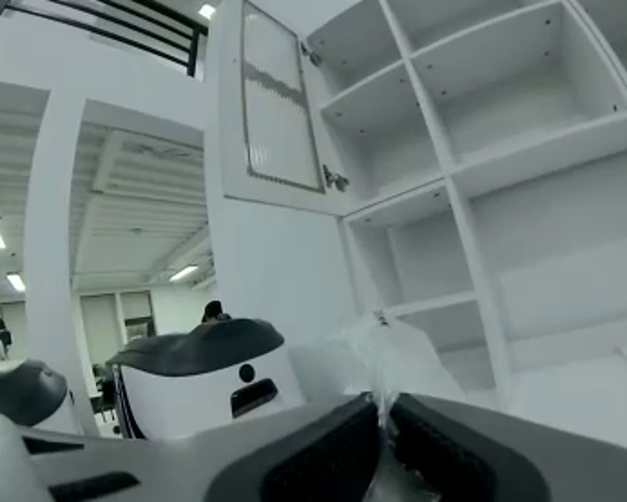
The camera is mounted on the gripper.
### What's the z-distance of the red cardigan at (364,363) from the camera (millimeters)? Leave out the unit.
Not in the image

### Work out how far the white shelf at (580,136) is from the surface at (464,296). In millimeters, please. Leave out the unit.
407

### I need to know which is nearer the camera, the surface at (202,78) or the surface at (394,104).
surface at (394,104)

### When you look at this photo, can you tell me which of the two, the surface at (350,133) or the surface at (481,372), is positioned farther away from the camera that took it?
surface at (350,133)

